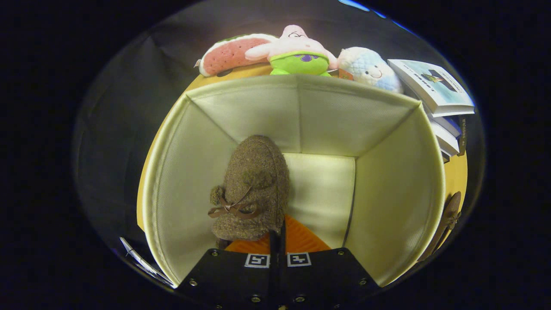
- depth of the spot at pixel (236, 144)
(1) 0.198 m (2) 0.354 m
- 1
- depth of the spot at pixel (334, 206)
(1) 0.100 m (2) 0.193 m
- 2
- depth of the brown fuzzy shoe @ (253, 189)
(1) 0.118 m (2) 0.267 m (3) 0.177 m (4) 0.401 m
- 1
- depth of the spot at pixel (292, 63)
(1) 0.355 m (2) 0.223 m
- 2
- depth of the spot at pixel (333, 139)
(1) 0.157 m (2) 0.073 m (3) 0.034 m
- 1
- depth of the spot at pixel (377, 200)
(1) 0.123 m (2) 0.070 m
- 1
